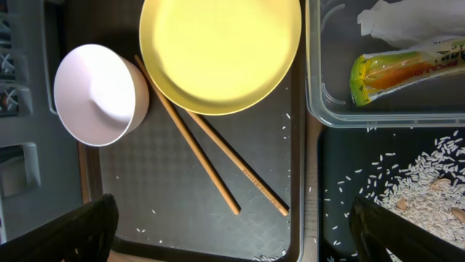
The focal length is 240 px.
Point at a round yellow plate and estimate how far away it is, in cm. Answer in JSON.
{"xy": [219, 44], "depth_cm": 27.4}
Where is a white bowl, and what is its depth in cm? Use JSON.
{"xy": [100, 92], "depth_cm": 32.6}
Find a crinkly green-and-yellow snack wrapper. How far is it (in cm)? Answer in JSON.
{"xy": [386, 71], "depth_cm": 21.8}
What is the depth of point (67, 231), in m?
0.071
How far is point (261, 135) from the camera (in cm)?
27.6
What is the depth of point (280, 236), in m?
0.286
